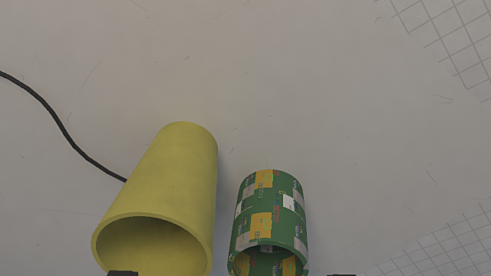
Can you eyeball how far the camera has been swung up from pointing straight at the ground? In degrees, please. 35
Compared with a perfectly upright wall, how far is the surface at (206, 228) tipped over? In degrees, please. 6
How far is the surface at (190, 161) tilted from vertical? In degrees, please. 6
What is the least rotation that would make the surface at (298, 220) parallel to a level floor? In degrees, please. 89
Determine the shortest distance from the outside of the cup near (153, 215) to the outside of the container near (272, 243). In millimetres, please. 20
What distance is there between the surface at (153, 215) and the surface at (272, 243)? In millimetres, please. 88
